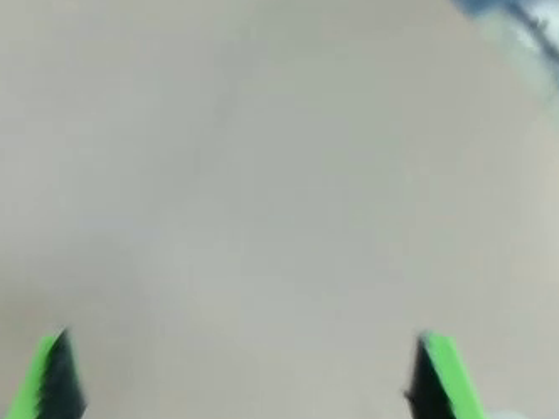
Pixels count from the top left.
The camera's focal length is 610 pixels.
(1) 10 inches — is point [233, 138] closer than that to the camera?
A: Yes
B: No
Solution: B
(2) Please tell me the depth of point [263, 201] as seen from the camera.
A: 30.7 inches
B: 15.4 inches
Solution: B
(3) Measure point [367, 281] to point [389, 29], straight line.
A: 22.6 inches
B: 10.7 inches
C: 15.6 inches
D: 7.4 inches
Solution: D
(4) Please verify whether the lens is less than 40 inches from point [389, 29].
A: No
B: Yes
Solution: B
